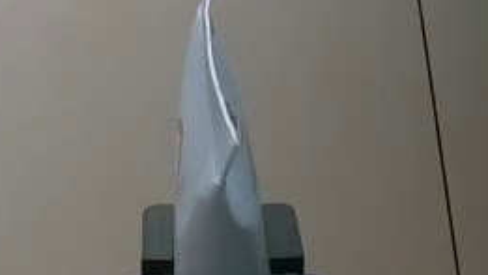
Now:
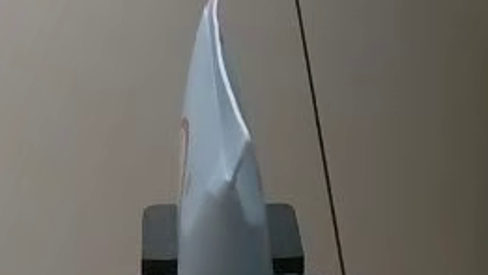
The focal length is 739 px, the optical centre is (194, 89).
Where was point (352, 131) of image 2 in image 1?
[468, 115]
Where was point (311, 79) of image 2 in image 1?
[428, 63]
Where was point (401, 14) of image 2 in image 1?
out of view
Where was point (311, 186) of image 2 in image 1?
[427, 170]
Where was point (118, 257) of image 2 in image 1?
hidden
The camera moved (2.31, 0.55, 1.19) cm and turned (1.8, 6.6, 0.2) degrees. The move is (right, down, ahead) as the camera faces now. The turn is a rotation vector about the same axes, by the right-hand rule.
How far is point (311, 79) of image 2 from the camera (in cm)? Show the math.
Match in image 1: (428, 63)
Lens distortion: small
With the camera's turn undone = (428, 63) rotated by (-1.8, -6.6, -0.2) degrees = (337, 86)
Parallax in x = 337 - 311 = 26 px
Pixels from centre = 337 - 194 = 143 px
Depth = (focal length · move right - pixels from centre · move ahead) / parallax = (739 · 2.31 - 143 · 1.19) / 26 = (1707.09 - 170.17) / 26 = 1536.92 / 26 = 59.1 cm
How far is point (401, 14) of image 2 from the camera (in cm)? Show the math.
Match in image 1: out of view, so can't triangulate
Depth by eye ≈ 69.7 cm
